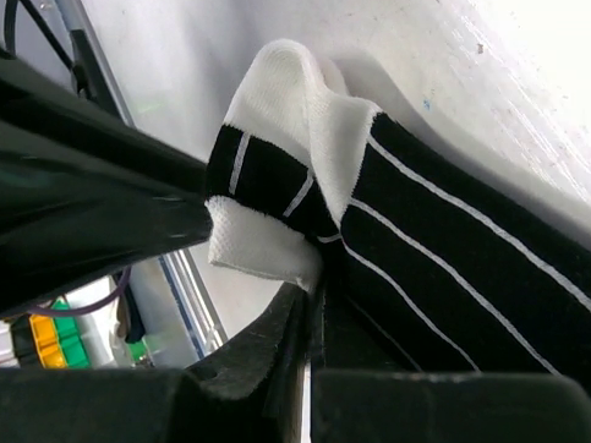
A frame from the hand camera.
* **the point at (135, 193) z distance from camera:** 140mm
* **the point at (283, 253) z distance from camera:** 126mm
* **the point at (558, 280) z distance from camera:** 72mm
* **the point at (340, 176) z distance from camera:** 106mm
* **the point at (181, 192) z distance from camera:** 143mm
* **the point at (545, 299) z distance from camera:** 74mm
